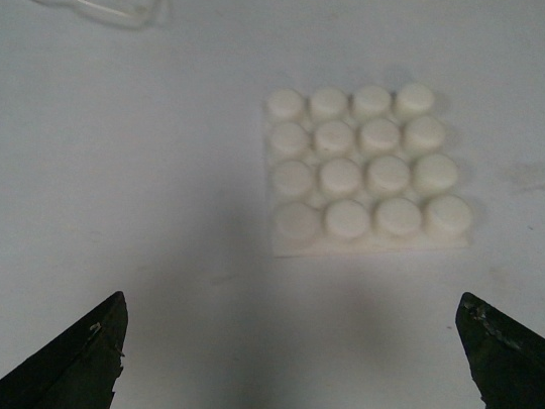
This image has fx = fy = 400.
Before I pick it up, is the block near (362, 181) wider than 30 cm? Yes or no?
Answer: no
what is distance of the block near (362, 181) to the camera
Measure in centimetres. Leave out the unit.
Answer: 27.3
